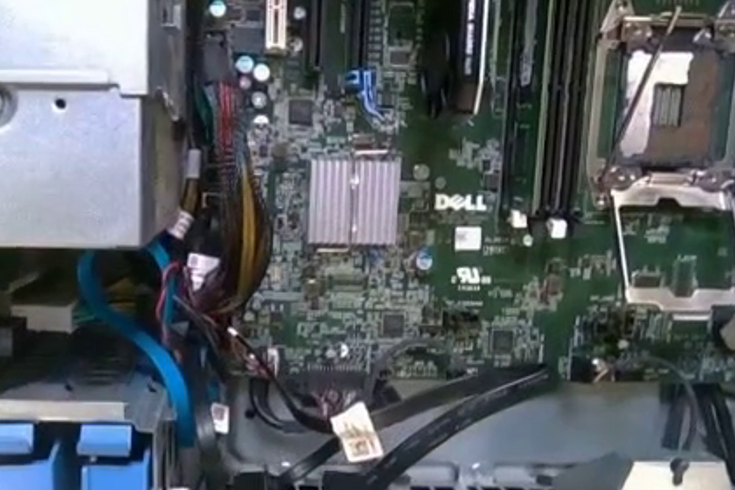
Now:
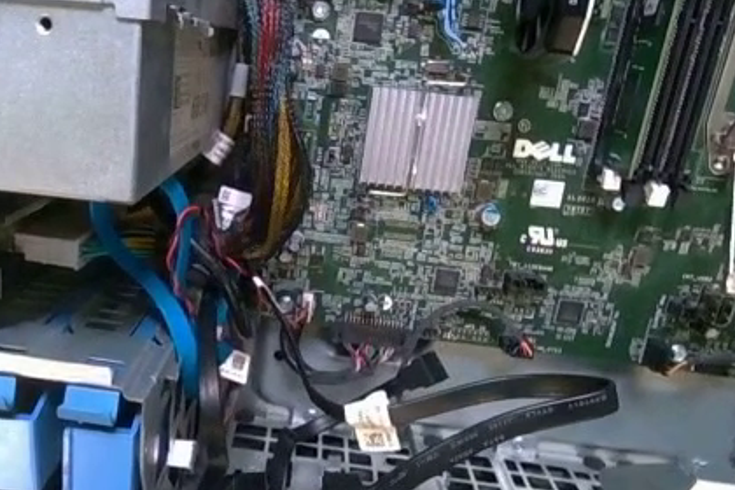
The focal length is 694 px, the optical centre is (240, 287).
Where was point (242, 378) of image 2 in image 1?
[223, 430]
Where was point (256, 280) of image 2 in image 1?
[231, 331]
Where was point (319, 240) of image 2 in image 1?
[277, 299]
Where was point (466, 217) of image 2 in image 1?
[402, 265]
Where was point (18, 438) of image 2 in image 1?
[36, 483]
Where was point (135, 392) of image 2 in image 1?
[145, 425]
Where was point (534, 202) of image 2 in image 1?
[458, 246]
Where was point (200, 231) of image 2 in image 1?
[179, 289]
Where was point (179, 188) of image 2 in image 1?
[161, 248]
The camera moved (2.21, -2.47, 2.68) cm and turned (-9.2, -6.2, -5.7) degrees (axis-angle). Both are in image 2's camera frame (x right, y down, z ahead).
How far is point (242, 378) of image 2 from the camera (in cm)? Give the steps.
Same point in image 1: (223, 430)
Lens distortion: small
Corrected for the turn = (223, 430) rotated by (9.2, 6.2, 5.7) degrees = (289, 318)
Parallax in y = 318 - 378 = -60 px
Pixels from centre = 318 - 287 = 31 px
Depth = (focal length * move down - pixels from centre * move ahead) / parallax = (694 * (-2.47) - 31 * 2.68) / (-60) = (-1714.18 - 83.08) / (-60) = -1797.26 / (-60) = 30.0 cm
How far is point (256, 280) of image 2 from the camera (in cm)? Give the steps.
Same point in image 1: (231, 331)
Lens distortion: small
Corrected for the turn = (231, 331) rotated by (9.2, 6.2, 5.7) degrees = (308, 222)
Parallax in y = 222 - 280 = -58 px
Pixels from centre = 222 - 287 = -65 px
Depth = (focal length * move down - pixels from centre * move ahead) / parallax = (694 * (-2.47) - (-65) * 2.68) / (-58) = (-1714.18 - (-174.2)) / (-58) = -1539.98 / (-58) = 26.6 cm
